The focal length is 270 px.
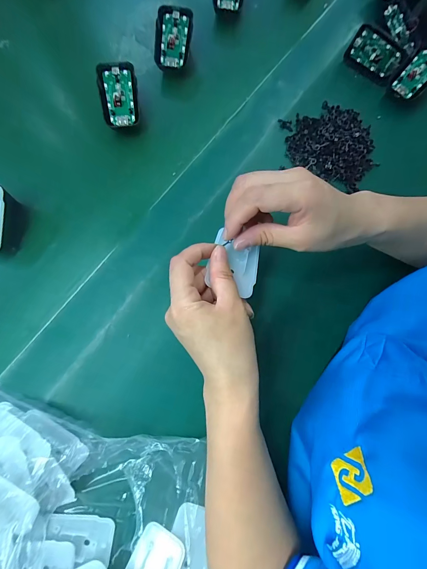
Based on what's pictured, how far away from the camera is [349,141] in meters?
0.340

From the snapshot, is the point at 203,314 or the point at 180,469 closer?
the point at 203,314

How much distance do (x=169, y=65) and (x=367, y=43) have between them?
256 mm

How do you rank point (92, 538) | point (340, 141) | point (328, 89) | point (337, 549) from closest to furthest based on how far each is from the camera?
point (337, 549), point (92, 538), point (340, 141), point (328, 89)

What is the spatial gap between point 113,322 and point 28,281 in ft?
0.368

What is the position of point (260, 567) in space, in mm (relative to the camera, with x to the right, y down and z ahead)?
(35, 207, 201)

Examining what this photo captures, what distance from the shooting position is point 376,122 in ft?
1.212

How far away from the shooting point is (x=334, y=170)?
340 mm

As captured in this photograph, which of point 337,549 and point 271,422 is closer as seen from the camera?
point 337,549

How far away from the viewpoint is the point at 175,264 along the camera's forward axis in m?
0.211

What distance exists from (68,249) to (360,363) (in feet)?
1.019

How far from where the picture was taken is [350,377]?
0.212m

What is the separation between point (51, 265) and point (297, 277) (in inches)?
10.86

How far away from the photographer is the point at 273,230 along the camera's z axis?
9.06 inches

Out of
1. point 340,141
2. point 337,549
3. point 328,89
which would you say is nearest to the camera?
point 337,549

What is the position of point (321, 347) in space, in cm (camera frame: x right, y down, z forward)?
(12.4, 7.3, 31.3)

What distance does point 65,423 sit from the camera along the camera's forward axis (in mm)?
253

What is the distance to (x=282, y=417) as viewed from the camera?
11.72 inches

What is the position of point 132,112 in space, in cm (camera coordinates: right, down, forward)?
(-9.7, -20.5, 32.6)

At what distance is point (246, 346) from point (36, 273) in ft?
0.841

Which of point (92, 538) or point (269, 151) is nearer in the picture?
point (92, 538)

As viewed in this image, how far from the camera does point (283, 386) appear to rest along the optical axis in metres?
0.306

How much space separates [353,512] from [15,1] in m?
0.778
